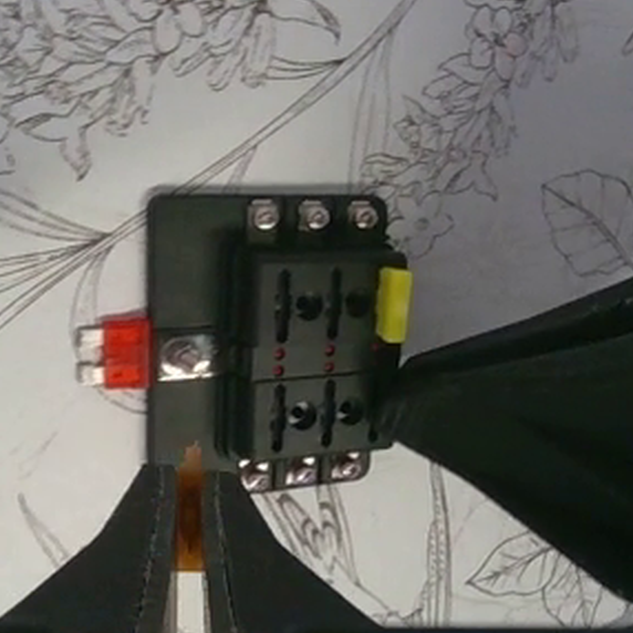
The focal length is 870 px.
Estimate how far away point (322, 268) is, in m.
0.228
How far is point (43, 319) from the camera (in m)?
0.225
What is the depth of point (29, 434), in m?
0.231
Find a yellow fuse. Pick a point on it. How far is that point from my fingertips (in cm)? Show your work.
Where the fingertips would meet: at (166, 485), depth ≈ 15.0 cm
Yellow fuse: at (395, 279), depth ≈ 22.8 cm
Ahead = object depth − fingertip depth = 22.8 − 15.0 = 7.8 cm
Right of the fingertips ≈ 5.7 cm
Down from the fingertips ≈ -4.5 cm
Straight-line distance = √(ahead² + right² + down²) = √(7.8² + 5.7² + (-4.5)²) = 10.7 cm
